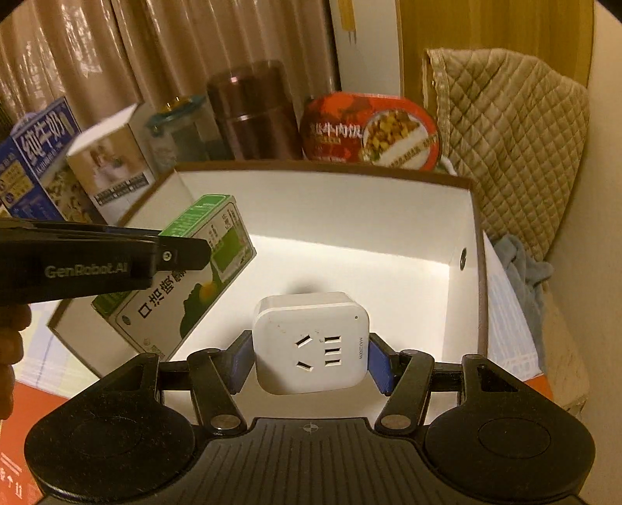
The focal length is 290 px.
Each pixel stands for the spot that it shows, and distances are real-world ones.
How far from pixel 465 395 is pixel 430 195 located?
0.711 ft

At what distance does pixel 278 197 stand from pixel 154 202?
153 millimetres

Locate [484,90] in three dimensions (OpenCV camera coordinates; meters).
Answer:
(0.295, -0.302, 0.358)

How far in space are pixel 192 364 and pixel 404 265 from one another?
274 mm

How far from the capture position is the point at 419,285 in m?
0.296

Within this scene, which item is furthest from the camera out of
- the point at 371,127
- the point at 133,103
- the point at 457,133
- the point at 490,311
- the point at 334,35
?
the point at 133,103

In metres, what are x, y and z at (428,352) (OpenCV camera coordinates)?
(0.111, 0.079, 0.250)

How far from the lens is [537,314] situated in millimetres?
418

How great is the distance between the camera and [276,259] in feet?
1.155

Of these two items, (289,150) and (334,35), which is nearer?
(289,150)

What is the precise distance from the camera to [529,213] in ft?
1.708

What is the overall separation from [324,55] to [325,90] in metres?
0.180

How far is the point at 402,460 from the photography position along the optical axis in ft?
0.145

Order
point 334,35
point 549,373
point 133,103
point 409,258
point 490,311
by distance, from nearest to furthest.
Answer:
point 490,311
point 409,258
point 549,373
point 334,35
point 133,103

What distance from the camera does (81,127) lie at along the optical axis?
105.2 cm

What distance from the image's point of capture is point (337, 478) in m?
0.041

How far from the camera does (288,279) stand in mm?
331

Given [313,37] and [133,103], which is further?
[133,103]

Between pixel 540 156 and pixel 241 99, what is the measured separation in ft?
1.867

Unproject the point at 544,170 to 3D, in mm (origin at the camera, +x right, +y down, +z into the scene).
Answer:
(498, -210, 442)

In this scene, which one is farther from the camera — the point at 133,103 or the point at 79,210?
the point at 133,103

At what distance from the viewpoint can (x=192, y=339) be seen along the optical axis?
0.301m

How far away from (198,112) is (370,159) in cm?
26.4
